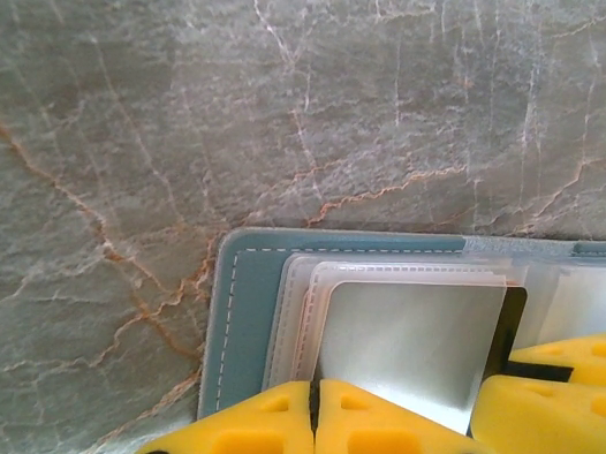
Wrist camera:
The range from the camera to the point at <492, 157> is 105 mm.
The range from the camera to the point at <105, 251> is 76 mm.
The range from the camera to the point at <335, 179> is 89 mm.
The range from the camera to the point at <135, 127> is 71 mm.
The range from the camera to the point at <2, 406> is 77 mm.
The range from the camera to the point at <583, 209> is 127 mm.
